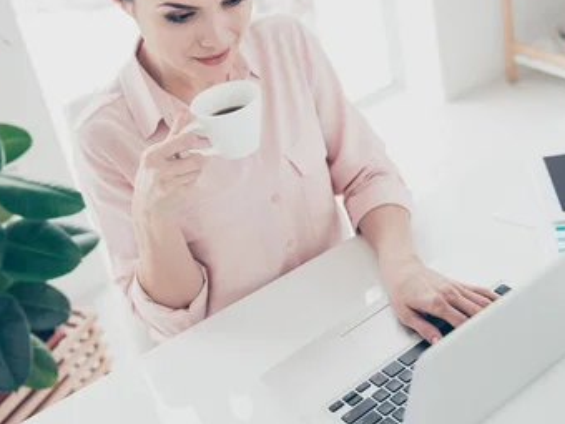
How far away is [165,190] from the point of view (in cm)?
107

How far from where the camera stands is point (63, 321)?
1.68 m

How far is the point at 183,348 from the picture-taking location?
1133 mm

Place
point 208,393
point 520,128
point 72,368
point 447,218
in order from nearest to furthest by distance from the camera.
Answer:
1. point 208,393
2. point 447,218
3. point 72,368
4. point 520,128

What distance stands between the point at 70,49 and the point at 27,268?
135 centimetres

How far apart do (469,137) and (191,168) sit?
2080 millimetres

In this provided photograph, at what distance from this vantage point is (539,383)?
0.98 metres

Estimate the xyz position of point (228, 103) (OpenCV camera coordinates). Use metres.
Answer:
(-0.07, -0.13, 1.01)

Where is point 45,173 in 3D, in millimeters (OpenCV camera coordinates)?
(-660, -107, 2303)

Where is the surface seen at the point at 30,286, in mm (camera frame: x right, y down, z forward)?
(-507, 150, 1675)

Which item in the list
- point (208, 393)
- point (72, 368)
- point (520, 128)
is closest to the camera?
point (208, 393)

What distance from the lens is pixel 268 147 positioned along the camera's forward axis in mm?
1317

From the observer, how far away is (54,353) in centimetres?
176

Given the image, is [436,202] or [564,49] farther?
[564,49]

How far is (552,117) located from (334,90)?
1830 millimetres

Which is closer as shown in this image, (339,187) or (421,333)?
(421,333)

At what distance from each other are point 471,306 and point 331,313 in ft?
0.64

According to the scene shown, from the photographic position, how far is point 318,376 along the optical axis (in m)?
1.03

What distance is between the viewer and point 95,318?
6.20 ft

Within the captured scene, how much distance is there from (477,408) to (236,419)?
287mm

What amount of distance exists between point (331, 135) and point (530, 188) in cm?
34

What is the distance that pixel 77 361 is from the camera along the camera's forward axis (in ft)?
6.01

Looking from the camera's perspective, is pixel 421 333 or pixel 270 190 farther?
pixel 270 190
